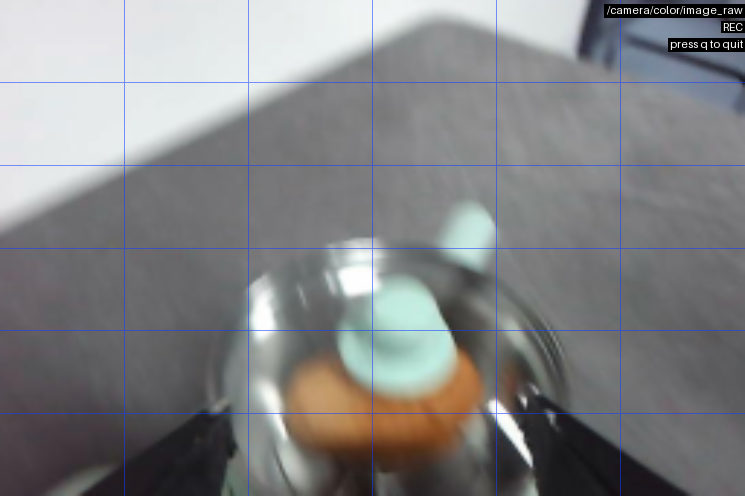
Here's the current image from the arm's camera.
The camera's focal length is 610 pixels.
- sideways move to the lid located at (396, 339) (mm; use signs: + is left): -6
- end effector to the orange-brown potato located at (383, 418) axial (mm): 120
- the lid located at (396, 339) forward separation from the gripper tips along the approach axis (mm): 109
